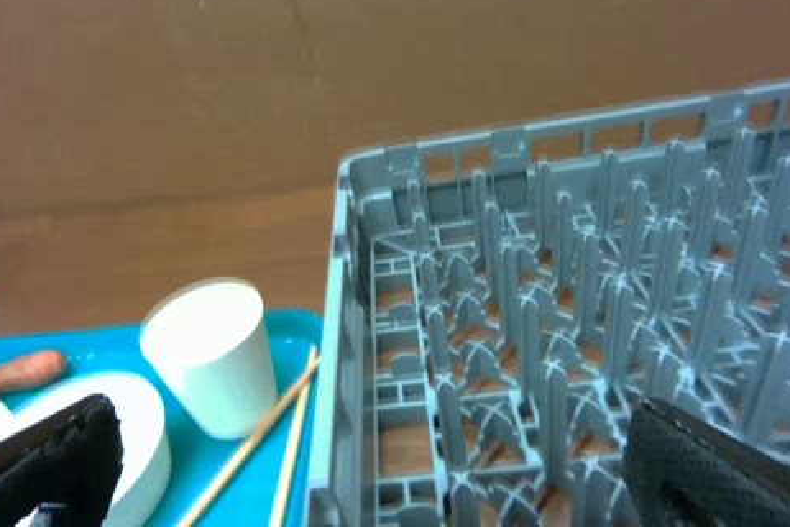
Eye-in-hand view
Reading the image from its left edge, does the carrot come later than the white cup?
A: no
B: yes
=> A: no
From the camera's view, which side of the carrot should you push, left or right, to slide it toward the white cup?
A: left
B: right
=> A: left
